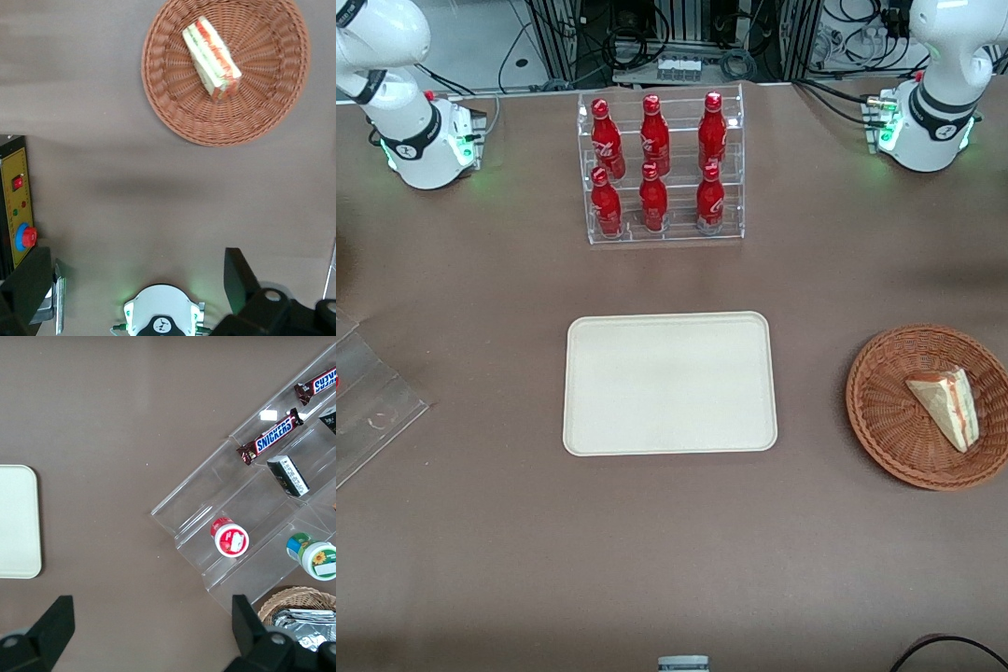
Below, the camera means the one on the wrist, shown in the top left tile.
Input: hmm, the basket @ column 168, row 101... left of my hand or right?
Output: right
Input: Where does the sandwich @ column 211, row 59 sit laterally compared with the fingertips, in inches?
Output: right by 3.7
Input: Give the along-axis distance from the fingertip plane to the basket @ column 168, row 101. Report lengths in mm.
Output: 427
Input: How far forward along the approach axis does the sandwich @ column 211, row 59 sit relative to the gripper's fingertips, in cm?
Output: 33.4
